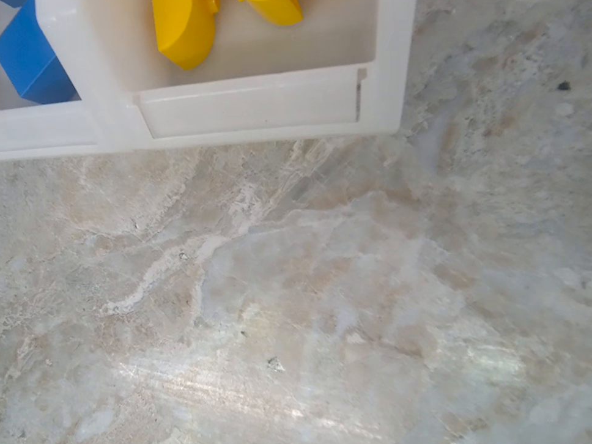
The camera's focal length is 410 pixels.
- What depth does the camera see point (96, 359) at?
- around 9.2 in
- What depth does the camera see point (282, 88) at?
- around 6.6 in
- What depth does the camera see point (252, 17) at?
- around 8.2 in
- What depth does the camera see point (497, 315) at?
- around 7.8 in
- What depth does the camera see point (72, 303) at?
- around 9.2 in
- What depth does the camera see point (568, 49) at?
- around 7.6 in
